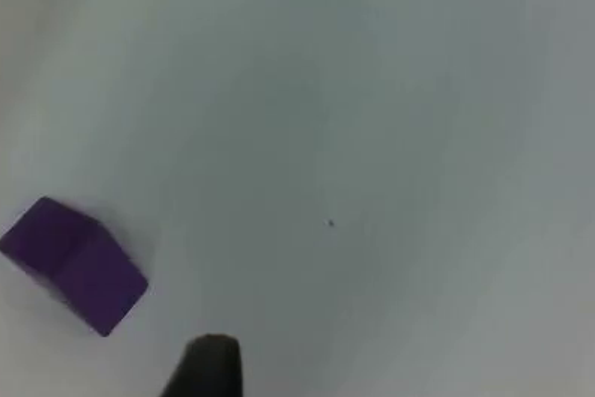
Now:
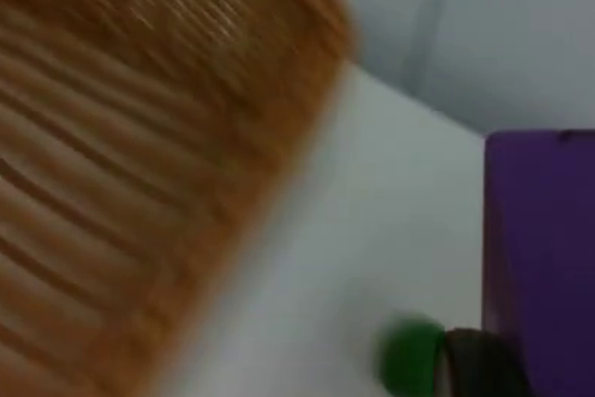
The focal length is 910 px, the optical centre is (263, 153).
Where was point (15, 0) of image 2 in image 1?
out of view
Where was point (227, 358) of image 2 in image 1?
out of view
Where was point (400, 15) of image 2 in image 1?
out of view
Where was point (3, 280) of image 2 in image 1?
out of view
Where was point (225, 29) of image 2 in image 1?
out of view
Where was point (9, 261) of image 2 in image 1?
out of view
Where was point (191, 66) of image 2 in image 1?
out of view
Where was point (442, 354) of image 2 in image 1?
on the gripper
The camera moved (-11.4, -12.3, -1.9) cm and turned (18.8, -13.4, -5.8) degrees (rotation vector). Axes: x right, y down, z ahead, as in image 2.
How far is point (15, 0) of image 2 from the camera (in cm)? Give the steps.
Match in image 1: out of view, so can't triangulate
Depth by eye ≈ 62.9 cm
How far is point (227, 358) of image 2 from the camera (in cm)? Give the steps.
Match in image 1: out of view, so can't triangulate
Depth by eye ≈ 49.4 cm
